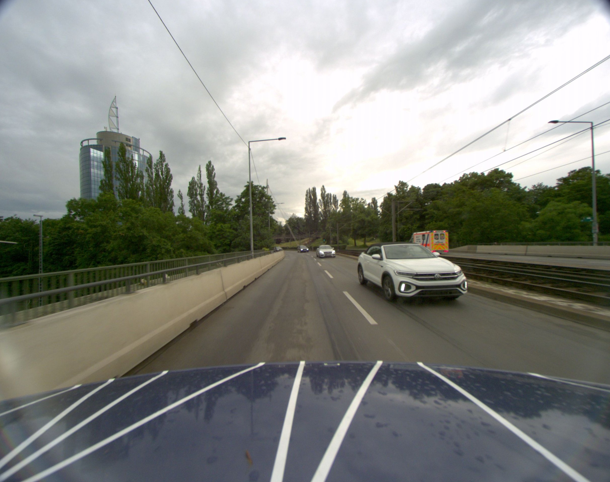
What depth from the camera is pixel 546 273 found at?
1026 cm

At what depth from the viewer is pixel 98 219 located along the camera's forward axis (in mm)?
29411

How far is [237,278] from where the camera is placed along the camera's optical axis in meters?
8.01

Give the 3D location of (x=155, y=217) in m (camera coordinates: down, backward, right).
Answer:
(-2.82, -28.10, -18.42)

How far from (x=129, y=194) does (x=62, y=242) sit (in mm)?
35864

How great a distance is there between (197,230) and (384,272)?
33.0m

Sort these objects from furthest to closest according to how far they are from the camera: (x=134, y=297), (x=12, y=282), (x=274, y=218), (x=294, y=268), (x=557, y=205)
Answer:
(x=274, y=218), (x=12, y=282), (x=557, y=205), (x=294, y=268), (x=134, y=297)

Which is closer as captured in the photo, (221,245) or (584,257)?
(584,257)

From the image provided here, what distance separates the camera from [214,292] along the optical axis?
589 cm

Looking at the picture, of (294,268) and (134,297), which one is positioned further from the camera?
(294,268)

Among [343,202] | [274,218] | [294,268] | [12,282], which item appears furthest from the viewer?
[343,202]

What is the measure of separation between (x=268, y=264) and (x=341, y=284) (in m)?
6.85

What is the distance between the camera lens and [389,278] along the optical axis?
6.51 meters

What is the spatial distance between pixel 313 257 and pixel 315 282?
58.7 ft

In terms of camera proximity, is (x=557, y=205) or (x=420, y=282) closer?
(x=420, y=282)

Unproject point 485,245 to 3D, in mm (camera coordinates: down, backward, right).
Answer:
(653, -31128, 24418)

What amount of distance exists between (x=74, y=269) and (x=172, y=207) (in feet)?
120

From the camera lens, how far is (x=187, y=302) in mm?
4546

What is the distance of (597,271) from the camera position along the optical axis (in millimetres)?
10096

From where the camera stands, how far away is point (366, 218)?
211ft

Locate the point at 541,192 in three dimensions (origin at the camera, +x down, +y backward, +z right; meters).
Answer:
(-9.69, -47.20, 48.03)

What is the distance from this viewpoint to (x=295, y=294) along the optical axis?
25.6ft

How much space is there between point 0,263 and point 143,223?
23098 millimetres
